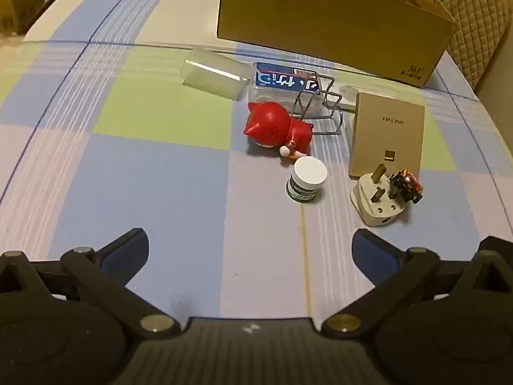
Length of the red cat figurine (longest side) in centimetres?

~6.5cm.

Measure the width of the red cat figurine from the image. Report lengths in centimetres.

~4.1cm.

